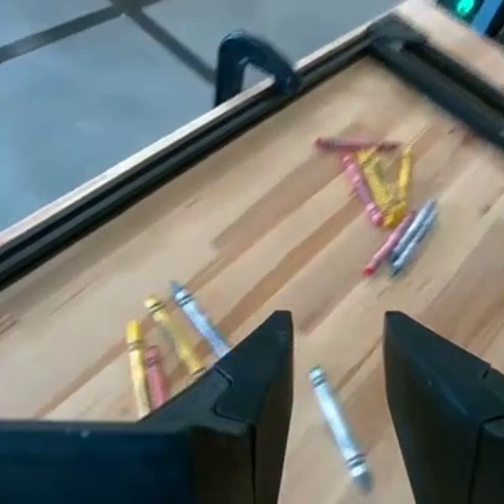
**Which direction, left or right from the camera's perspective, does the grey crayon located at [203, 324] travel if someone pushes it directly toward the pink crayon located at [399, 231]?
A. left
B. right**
B. right

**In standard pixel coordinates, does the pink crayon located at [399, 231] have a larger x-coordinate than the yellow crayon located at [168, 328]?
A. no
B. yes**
B. yes

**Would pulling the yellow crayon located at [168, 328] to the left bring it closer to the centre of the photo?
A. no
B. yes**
A. no

